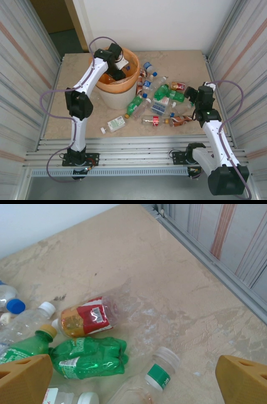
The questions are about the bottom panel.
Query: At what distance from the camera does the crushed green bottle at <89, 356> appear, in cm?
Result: Roughly 25.2cm from the viewpoint.
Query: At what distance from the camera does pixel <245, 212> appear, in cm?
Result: Roughly 28.8cm from the viewpoint.
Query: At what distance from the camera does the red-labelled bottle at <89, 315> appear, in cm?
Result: Roughly 27.0cm from the viewpoint.
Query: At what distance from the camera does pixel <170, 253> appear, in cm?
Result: Roughly 38.8cm from the viewpoint.
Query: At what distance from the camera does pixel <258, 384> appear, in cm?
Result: Roughly 6.4cm from the viewpoint.
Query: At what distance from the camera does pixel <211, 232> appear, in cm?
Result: Roughly 38.8cm from the viewpoint.
